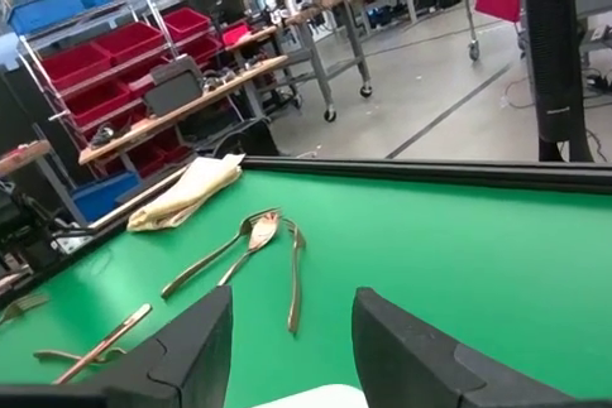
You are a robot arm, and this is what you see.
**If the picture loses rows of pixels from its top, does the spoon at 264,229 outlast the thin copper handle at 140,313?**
no

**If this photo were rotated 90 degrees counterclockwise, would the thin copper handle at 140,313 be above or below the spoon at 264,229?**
below

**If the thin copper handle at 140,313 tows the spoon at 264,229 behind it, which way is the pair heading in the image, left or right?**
left

